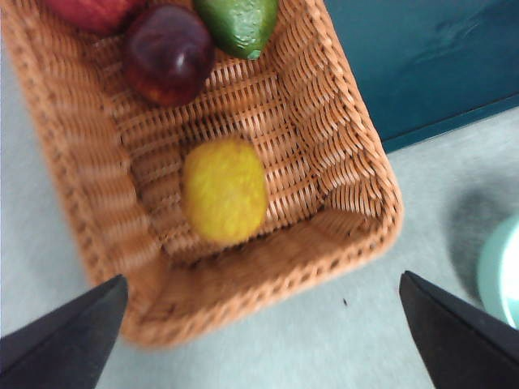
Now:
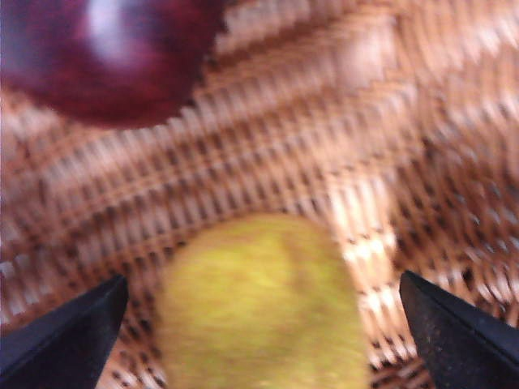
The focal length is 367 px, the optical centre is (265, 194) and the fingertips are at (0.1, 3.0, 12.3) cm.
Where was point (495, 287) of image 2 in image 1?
[326, 186]
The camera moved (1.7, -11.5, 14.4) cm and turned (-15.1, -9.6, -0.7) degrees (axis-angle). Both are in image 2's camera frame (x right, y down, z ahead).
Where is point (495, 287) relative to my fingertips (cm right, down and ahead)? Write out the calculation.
In image 1: (326, 186)
Lens distortion: small
Corrected for the turn = (326, 186) rotated by (15.1, 9.6, 0.7) degrees = (397, 85)
Parallax in y = 85 - 287 = -202 px
Pixels from centre = 85 - 194 = -109 px
Depth = (focal length * move down - pixels from centre * move ahead) / parallax = (367 * (-11.5) - (-109) * 14.4) / (-202) = (-4220.5 - (-1569.6)) / (-202) = -2650.9 / (-202) = 13.1 cm
Right of the camera = (x - centre x) * depth / focal length = (495 - 265) * 13.1 / 367 = 8.2 cm
Down from the camera = (y - centre y) * depth / focal length = (287 - 194) * 13.1 / 367 = 3.3 cm
From the fingertips = (right, down, depth) - fingertips = (8.2, 3.3, 13.1) - (0.1, 3.0, 12.3) = (8.1, 0.3, 0.8) cm
Would closing now pinch that exact spot? no
